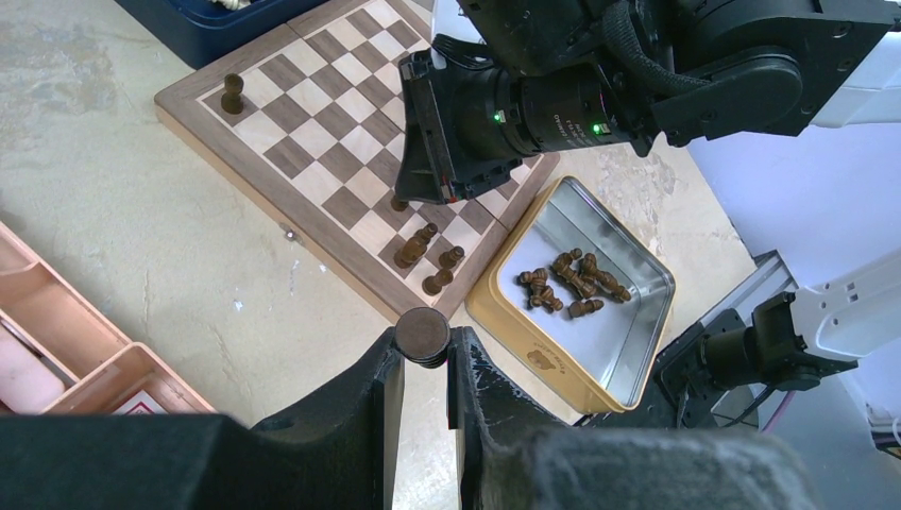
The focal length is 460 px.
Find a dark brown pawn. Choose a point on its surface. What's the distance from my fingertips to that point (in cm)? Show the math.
Where the fingertips would meet: pixel (433, 336), depth: about 14.8 cm
Dark brown pawn: pixel (233, 101), depth: about 35.5 cm
Forward = object depth - fingertip depth = 35.5 - 14.8 = 20.7 cm
Right of the fingertips: about -16.8 cm
Down from the fingertips: about -14.9 cm
Distance = sqrt(forward^2 + right^2 + down^2) = sqrt(20.7^2 + (-16.8)^2 + (-14.9)^2) = 30.5 cm
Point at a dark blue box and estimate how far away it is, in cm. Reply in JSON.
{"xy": [204, 31], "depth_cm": 35.3}
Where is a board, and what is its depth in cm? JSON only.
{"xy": [308, 149], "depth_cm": 38.5}
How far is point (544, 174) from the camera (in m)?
0.51
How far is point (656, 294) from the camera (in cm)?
52.0
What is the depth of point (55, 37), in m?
0.35
